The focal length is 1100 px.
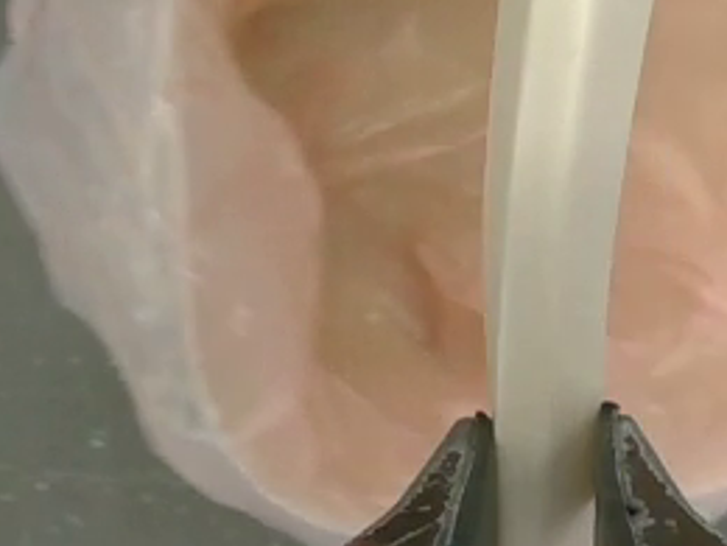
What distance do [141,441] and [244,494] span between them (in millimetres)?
260

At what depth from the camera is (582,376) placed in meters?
0.134

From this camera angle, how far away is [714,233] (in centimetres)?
33.7

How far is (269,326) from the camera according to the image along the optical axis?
263 mm

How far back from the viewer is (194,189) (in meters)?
0.243

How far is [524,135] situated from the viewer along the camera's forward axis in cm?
12.2

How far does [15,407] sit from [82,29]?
0.275 metres

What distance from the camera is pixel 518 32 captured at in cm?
12.0

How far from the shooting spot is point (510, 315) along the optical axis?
130mm

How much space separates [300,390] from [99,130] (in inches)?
2.91

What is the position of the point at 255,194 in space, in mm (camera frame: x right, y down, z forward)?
(-24, -18, 263)

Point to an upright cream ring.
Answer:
(582, 29)

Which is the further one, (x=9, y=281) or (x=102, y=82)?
(x=9, y=281)

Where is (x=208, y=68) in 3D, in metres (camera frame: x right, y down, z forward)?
(-0.033, -0.045, 0.251)

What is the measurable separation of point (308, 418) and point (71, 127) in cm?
8.5

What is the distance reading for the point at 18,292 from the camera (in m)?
0.493

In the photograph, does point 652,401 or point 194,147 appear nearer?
point 194,147

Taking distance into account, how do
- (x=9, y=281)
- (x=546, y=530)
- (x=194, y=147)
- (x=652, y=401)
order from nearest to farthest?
(x=546, y=530), (x=194, y=147), (x=652, y=401), (x=9, y=281)
